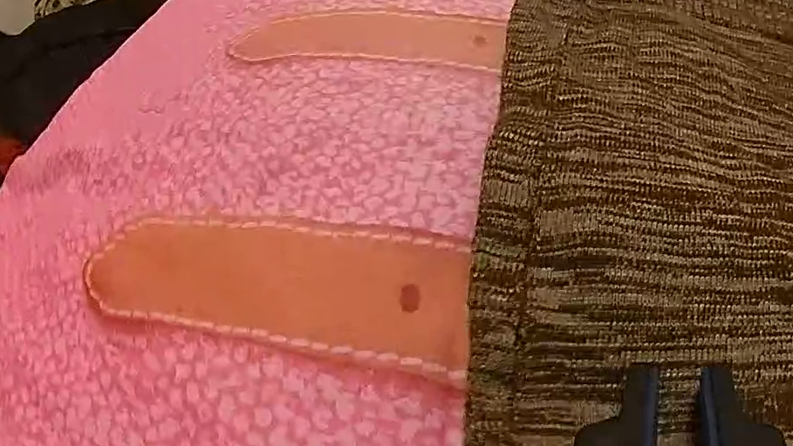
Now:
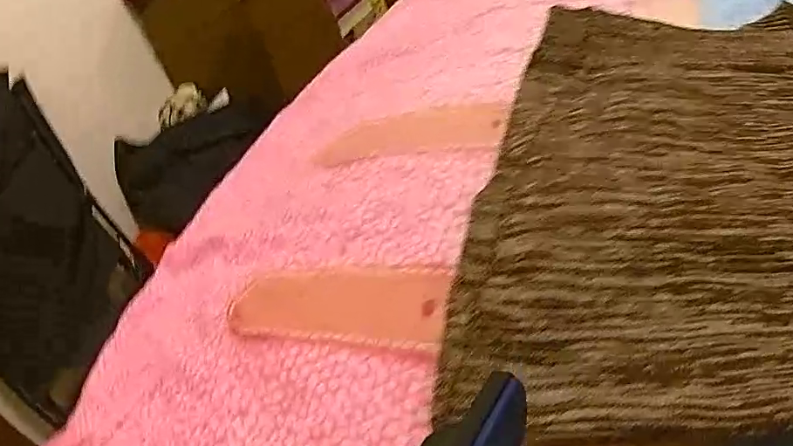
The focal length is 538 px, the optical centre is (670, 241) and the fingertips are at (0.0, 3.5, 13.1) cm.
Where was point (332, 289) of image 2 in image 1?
[252, 251]
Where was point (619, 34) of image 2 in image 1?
out of view
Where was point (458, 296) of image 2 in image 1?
[491, 297]
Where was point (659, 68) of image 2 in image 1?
[682, 14]
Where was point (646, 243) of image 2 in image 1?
[743, 235]
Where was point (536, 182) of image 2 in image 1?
[578, 130]
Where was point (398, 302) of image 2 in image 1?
[361, 284]
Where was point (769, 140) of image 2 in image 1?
out of view
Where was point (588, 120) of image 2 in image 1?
[623, 59]
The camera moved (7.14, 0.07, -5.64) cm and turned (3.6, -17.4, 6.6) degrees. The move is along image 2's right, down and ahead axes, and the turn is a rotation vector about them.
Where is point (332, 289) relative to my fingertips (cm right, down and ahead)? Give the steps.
In image 1: (252, 251)
Lens distortion: significant, but it mostly cancels in the depth
With the camera's turn undone = (252, 251) rotated by (-3.6, 17.4, -6.6) degrees = (473, 313)
Shift in x = 473 - 332 = 141 px
Pixels from centre = 473 - 670 = -197 px
Depth = (focal length * move right - pixels from centre * move ahead) / shift = (538 * 7.14 - (-197) * (-5.64)) / 141 = (3841.32 - 1111.08) / 141 = 2730.24 / 141 = 19.4 cm
Right of the camera: about -14.2 cm
Down from the camera: about 2.0 cm
From the fingertips = (right, down, depth) - fingertips = (-14.2, 2.0, 19.4) - (0.0, 3.5, 13.1) = (-14.2, -1.5, 6.3) cm
If I closed now, would that point be between the fingertips? no
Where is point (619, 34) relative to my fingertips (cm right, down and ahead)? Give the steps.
In image 1: out of view, so can't triangulate
Depth: about 29.8 cm
Right of the camera: about -2.9 cm
Down from the camera: about -12.1 cm
From the fingertips = (right, down, depth) - fingertips = (-2.9, -12.1, 29.8) - (0.0, 3.5, 13.1) = (-2.9, -15.6, 16.7) cm
If I closed now, would that point be between the fingertips? no
